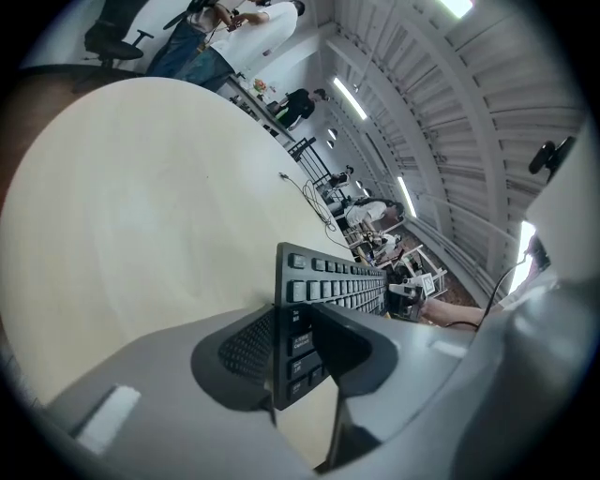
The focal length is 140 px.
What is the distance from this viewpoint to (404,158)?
107.69 inches

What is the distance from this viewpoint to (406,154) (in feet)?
8.491

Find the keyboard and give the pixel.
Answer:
(328,277)

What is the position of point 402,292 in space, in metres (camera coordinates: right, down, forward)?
(0.320, 0.164, 0.358)

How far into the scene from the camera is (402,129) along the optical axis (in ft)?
5.747

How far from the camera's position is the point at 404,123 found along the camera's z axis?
1.667 meters

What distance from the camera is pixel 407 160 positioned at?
2673 millimetres

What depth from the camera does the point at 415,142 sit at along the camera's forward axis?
5.732ft

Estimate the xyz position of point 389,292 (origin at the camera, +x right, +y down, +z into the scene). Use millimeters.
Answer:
(291, 167, 386)

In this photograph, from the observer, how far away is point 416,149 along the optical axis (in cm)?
179.9

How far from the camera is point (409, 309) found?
1.122 feet
